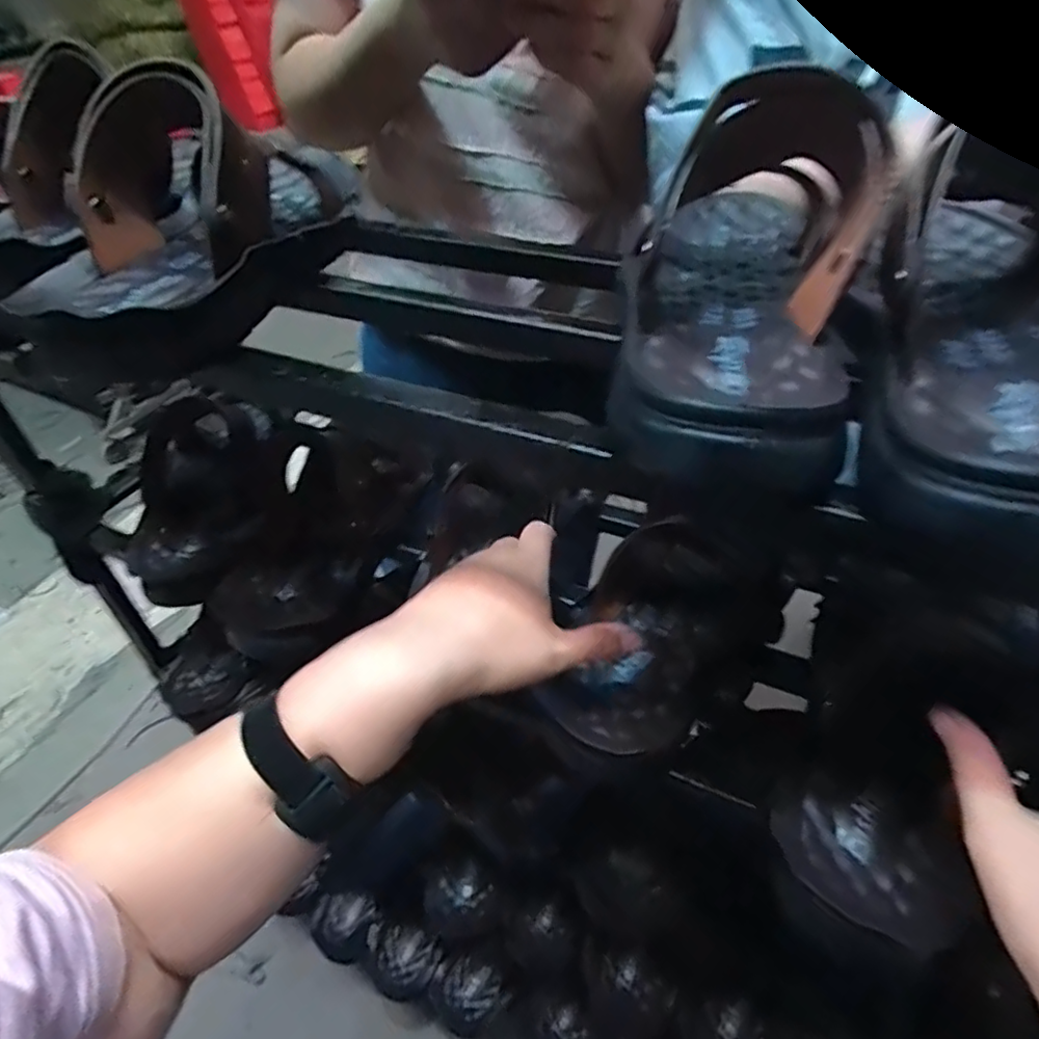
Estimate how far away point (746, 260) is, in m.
0.254
